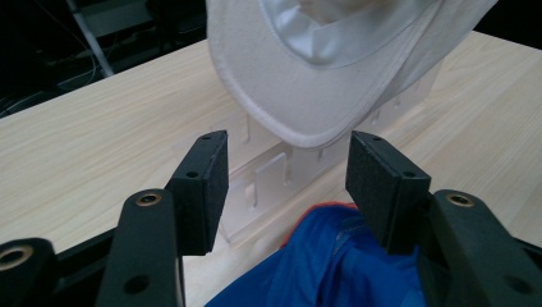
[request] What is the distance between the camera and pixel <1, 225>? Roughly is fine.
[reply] Approx. 0.26 metres
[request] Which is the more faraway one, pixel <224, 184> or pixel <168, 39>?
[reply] Pixel <168, 39>
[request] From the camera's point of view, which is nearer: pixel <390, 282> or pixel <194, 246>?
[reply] Pixel <194, 246>
